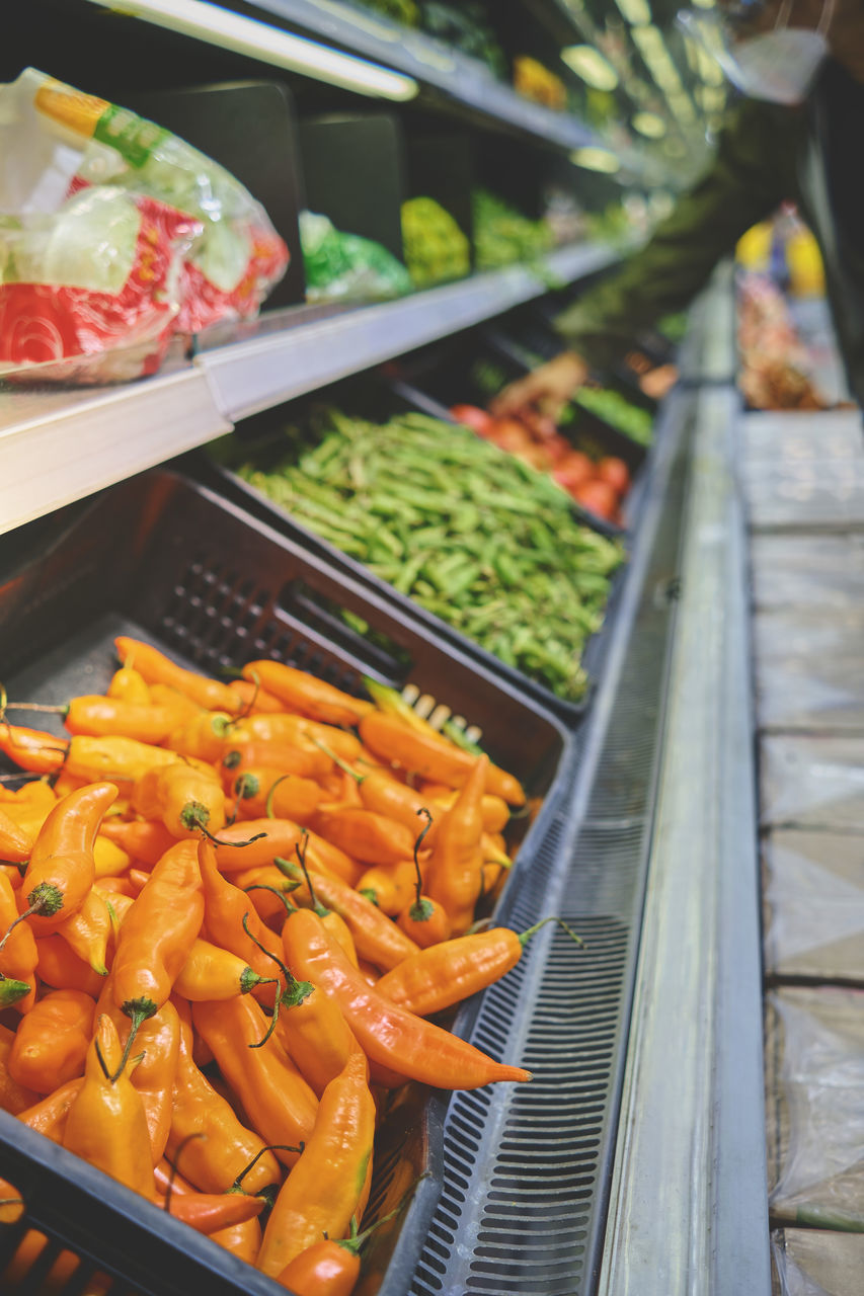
**For my depth test, please say which of the black plastic crate located at x=356, y=572 and the pile of green beans located at x=452, y=533 is the farther object.**
The pile of green beans.

**Tell me how far into the scene the plastic bag located at x=346, y=264 sits, measured from the camera.**
Approx. 1.338 metres.

**What distance separates the spot at pixel x=360, y=640 from the camera?**
Approx. 1.045 metres.

**depth of the spot at pixel x=710, y=898**
Approx. 0.883 metres.

**Looking at this photo, what's the depth of the spot at pixel x=180, y=902?**
Approx. 0.716 metres.

**Could you estimate how far the spot at pixel x=6, y=853 is from the camera?**
Approx. 0.744 metres.

**What is the direct line distance between the pile of green beans located at x=452, y=533 and the plastic bag located at x=346, y=264?**
Approx. 0.380 metres.

